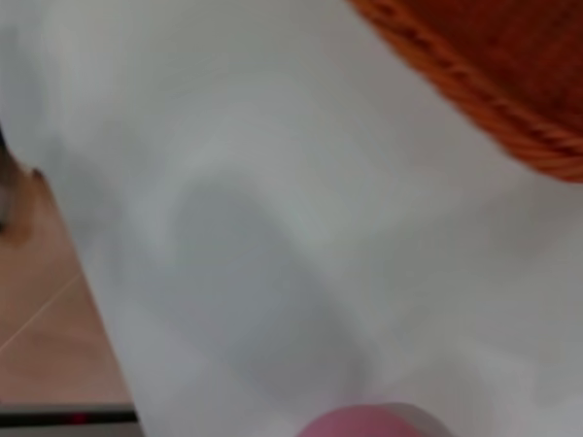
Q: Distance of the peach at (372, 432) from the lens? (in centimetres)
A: 25.6 centimetres
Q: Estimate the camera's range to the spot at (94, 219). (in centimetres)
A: 42.1 centimetres
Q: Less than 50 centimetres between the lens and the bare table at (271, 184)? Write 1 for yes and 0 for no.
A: 1
